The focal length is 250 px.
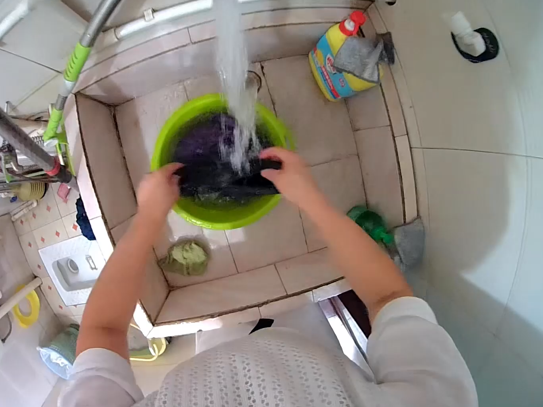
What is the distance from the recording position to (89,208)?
37.4 cm

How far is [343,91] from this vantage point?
1.596ft

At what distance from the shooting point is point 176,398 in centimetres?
17.5

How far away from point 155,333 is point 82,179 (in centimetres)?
36.9

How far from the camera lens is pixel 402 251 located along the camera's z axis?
1.626ft

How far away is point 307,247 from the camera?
2.141 feet

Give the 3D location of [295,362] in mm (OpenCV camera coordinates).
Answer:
(34, 194, 253)

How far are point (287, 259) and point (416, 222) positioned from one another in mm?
345

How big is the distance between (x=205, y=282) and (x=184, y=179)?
300 millimetres

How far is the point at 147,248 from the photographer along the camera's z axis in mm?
347

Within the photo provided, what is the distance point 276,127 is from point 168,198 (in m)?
0.254

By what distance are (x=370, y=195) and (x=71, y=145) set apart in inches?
28.07

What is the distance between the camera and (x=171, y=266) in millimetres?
577

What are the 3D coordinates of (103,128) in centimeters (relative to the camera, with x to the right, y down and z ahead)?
(-37.3, -17.2, 43.5)

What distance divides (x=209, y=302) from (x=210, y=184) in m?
0.269

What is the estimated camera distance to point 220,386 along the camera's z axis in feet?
0.678

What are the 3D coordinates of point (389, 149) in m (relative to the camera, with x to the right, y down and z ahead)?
(0.257, -0.114, 0.476)

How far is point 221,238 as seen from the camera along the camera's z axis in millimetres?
602
